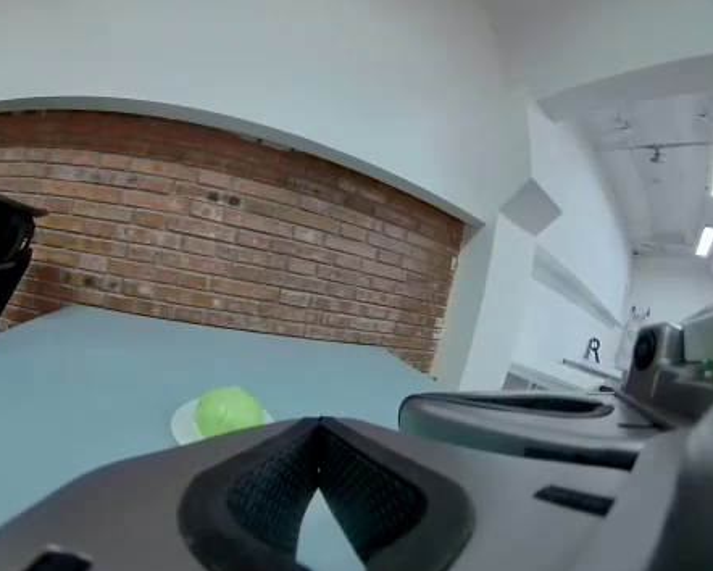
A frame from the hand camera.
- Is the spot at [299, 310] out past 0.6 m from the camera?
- yes
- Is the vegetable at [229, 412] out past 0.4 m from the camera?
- no
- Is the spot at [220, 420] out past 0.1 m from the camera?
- yes
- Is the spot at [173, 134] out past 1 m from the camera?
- no
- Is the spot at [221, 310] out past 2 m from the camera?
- no
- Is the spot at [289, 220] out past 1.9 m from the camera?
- no
